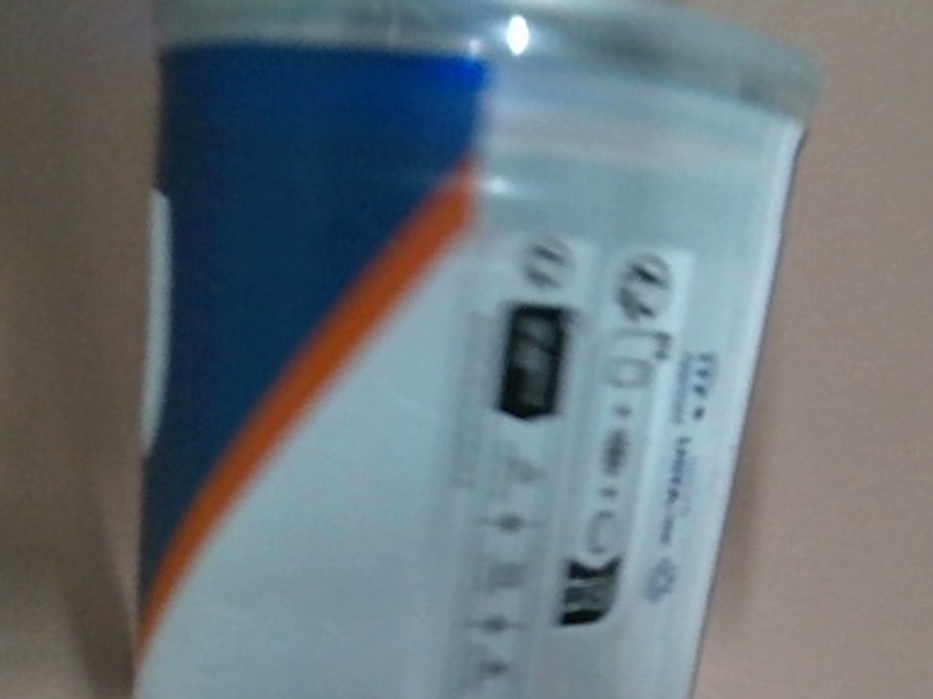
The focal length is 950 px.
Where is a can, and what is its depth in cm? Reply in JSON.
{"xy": [466, 222], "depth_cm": 9.2}
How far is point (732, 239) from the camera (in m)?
0.106
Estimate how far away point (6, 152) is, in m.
0.150
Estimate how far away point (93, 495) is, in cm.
16.4
